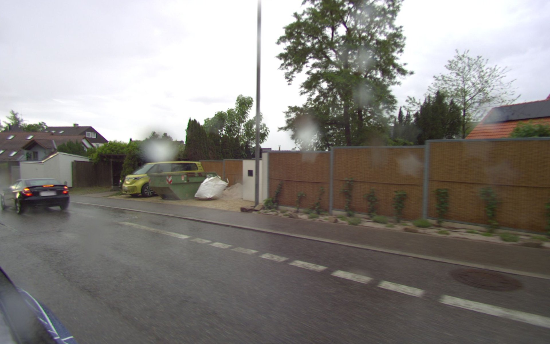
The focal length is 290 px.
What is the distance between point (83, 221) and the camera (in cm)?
878

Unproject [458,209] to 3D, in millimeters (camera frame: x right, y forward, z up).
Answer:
(4131, 6285, -834)

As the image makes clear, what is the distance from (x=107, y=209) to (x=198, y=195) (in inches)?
146

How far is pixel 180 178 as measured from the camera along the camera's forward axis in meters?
13.3

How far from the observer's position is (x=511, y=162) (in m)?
5.68

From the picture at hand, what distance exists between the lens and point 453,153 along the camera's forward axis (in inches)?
250

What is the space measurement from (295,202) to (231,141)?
778 inches

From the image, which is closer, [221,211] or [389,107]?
[221,211]

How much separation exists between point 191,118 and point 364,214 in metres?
18.3

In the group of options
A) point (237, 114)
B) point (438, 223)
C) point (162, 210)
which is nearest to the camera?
point (438, 223)

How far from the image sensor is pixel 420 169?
677cm

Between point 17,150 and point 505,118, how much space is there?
60.4m

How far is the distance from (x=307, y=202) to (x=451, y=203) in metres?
3.87

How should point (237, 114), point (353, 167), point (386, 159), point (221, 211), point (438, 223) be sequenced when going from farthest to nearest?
1. point (237, 114)
2. point (221, 211)
3. point (353, 167)
4. point (386, 159)
5. point (438, 223)

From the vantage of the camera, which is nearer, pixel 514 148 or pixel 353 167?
pixel 514 148

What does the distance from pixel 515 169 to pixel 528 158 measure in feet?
0.96

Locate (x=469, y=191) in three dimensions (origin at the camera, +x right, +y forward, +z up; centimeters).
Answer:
(429, 615, -44)

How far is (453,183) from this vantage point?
6.36 m

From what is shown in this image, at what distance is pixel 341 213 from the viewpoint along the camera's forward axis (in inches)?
315

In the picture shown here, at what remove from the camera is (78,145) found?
3913 cm

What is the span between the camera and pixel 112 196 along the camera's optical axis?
49.6ft

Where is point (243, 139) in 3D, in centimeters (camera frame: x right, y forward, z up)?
(-329, 3435, 368)
